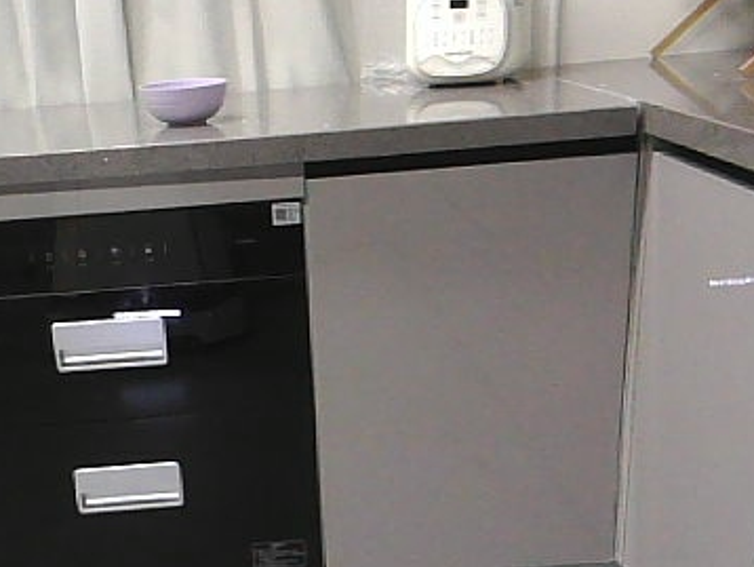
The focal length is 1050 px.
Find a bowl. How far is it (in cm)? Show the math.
Pixel: (182, 102)
Opposite edges: (144, 101), (222, 101)
Size in pixels = 222 - 144 = 78 px
Physical size ≈ 11.2 cm
Distance = focal length × physical size / size in pixels = 1050 × 11.2 / 78 = 150.8 cm
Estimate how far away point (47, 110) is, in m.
1.845
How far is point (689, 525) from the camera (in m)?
1.351
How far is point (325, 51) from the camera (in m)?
1.939
